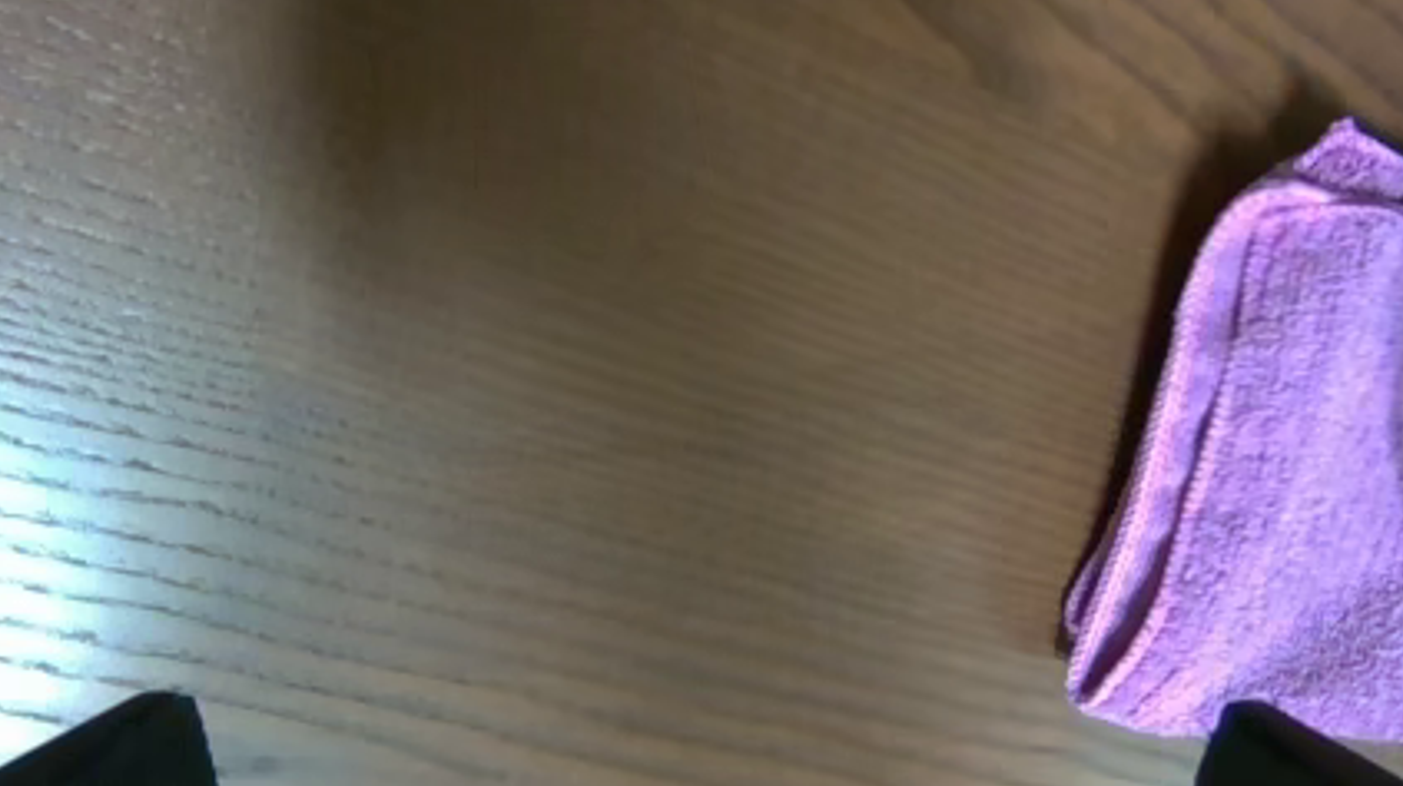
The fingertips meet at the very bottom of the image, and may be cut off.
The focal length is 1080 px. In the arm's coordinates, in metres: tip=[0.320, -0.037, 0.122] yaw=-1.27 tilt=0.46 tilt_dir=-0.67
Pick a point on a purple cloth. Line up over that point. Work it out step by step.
Purple cloth: at (1371, 422)
Spot straight below the gripper: (433, 416)
Gap right in the image ≈ 0.248 m
Gap up in the image ≈ -0.018 m
Image right, in the arm's axes = (cos(yaw), sin(yaw)) = (cos(-1.27), sin(-1.27)) = (0.296, -0.955)
Image up, in the arm's axes = (-sin(yaw), cos(yaw)) = (0.955, 0.296)
Move = gap right · image right + gap up · image up = 0.248 · (0.296, -0.955) + (-0.018) · (0.955, 0.296) = (0.056, -0.242) m
Target = tip + move = (0.320, -0.037) + (0.056, -0.242) = (0.376, -0.279) m
Distance to move = √(0.056² + (-0.242)²) = 0.248 m
Lined up already (within 0.02 m)? 0.248 ≥ 0.02, so no
